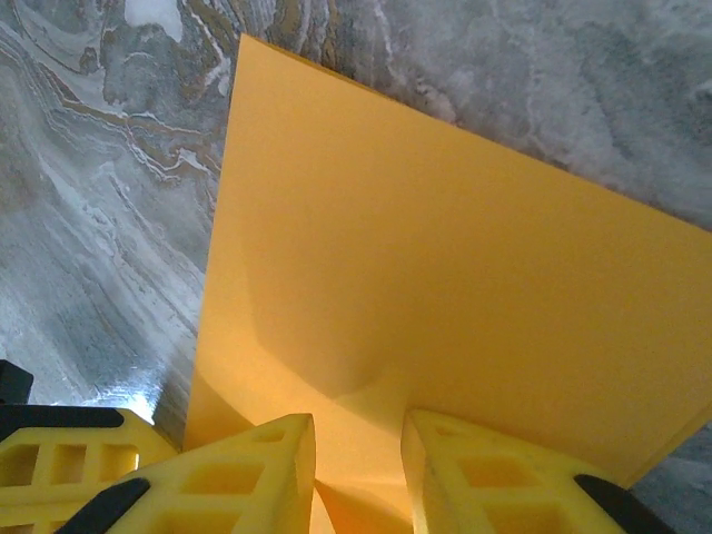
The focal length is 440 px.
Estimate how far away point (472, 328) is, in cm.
7.7
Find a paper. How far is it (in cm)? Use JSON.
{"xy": [445, 267], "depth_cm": 7.7}
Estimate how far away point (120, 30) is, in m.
0.108
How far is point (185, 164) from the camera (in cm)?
10.9
